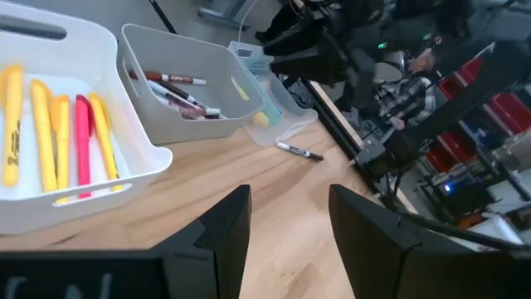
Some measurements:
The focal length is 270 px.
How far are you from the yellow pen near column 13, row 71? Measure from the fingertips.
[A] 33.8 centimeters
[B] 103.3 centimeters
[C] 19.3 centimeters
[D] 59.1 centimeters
A
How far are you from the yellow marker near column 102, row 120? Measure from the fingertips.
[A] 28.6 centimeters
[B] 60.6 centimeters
A
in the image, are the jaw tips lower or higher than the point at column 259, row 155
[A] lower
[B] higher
A
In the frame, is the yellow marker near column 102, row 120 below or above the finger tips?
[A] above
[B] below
A
